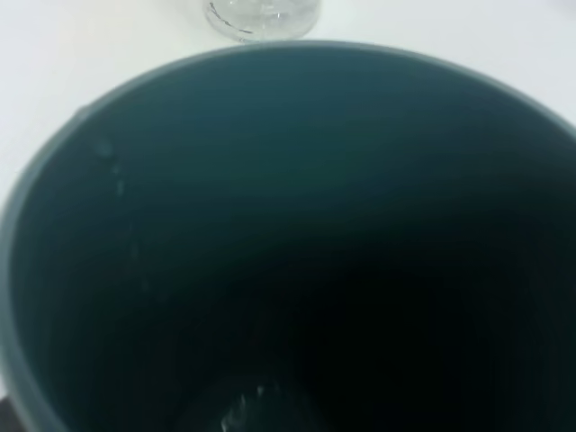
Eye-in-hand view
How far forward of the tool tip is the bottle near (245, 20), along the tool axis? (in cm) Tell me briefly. 20.7 cm more.
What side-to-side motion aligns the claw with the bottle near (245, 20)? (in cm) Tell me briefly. Around 2.0 cm to the left.
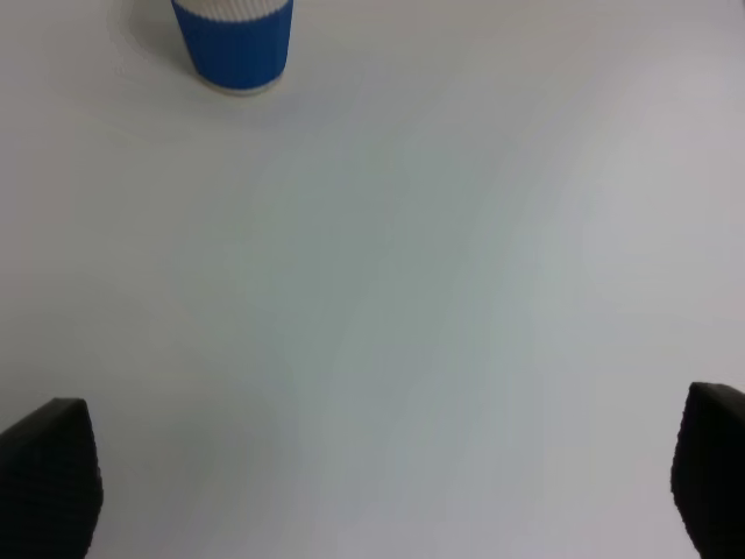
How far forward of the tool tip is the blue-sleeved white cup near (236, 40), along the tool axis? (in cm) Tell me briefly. 23.0 cm more.
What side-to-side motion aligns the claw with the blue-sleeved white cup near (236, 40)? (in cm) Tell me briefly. Around 5.6 cm to the left.
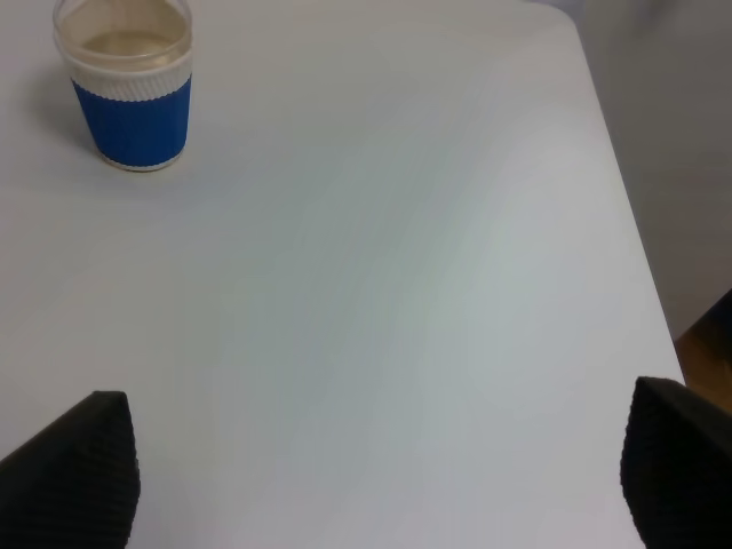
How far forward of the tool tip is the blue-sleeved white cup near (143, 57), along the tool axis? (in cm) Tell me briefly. 22.2 cm more.
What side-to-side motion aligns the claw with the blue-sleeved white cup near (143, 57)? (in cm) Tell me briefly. Around 9.3 cm to the left.
